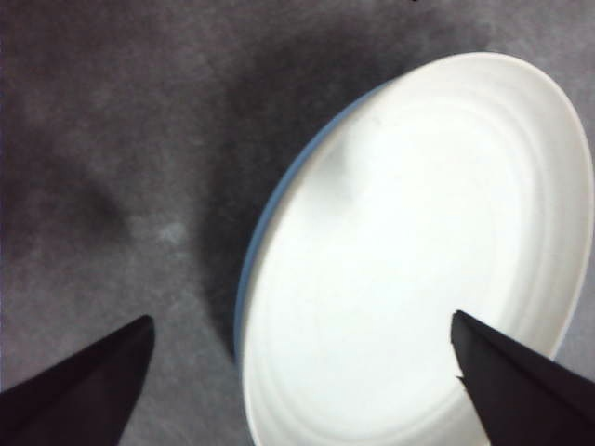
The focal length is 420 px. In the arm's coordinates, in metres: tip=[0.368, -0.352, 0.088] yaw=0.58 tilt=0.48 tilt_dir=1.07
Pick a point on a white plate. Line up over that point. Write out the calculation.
White plate: at (441, 199)
Spot straight below the gripper: (261, 287)
Gap right in the picture ~ 0.096 m
Gap up in the picture ~ 0.029 m
Picture right, in the arm's axes = (cos(yaw), sin(yaw)) = (cos(0.58), sin(0.58)) = (0.836, 0.548)
Picture up, in the arm's axes = (-sin(yaw), cos(yaw)) = (-0.548, 0.836)
Move = gap right * picture right + gap up * picture up = 0.096 * (0.836, 0.548) + 0.029 * (-0.548, 0.836) = (0.064, 0.077) m
Goal = tip + move = (0.368, -0.352) + (0.064, 0.077) = (0.432, -0.275) m
Length of the move = sqrt(0.064**2 + 0.077**2) = 0.100 m
Already lined up (within 0.02 m)? 0.100 >= 0.02, so no
